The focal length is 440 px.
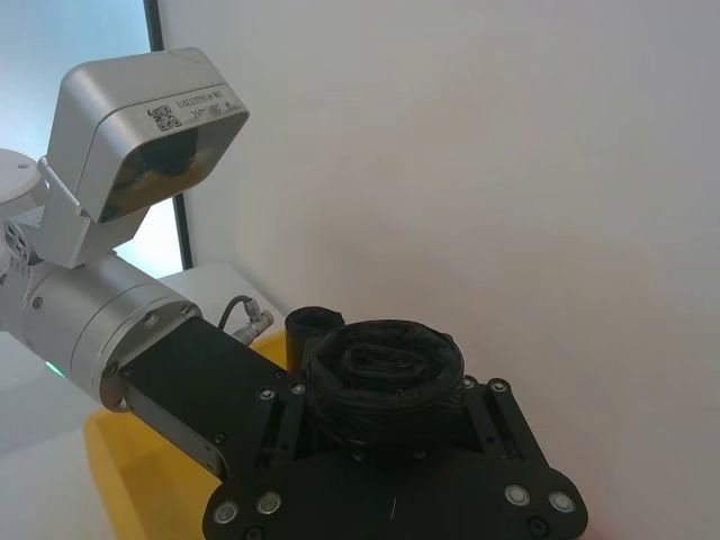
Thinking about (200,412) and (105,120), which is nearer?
(105,120)

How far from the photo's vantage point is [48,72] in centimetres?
67.5

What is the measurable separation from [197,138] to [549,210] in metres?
0.226

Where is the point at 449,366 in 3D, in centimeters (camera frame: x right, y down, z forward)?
(2.6, 2.9, 13.4)

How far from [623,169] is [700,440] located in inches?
6.20

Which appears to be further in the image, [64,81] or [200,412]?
[200,412]

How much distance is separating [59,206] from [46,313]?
0.220ft

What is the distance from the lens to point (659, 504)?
0.897 feet

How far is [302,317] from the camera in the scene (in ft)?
1.163

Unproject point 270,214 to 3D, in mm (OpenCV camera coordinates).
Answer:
(-122, -74, 588)

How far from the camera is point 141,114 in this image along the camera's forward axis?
0.114 m

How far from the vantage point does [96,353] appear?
182 millimetres

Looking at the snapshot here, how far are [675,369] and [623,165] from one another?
0.118 metres

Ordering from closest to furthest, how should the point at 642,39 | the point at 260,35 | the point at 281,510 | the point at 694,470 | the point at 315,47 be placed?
the point at 281,510 → the point at 642,39 → the point at 694,470 → the point at 315,47 → the point at 260,35

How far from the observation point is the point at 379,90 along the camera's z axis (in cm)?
37.2

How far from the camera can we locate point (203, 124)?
0.409 feet

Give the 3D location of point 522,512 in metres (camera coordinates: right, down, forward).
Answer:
(0.035, 0.053, 0.097)

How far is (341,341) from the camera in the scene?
151 millimetres

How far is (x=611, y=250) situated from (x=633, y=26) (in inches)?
4.64

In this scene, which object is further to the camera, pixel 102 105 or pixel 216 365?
pixel 216 365

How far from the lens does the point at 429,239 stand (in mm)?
371

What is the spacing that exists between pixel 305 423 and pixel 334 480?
0.029 m

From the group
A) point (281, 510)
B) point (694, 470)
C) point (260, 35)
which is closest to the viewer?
point (281, 510)
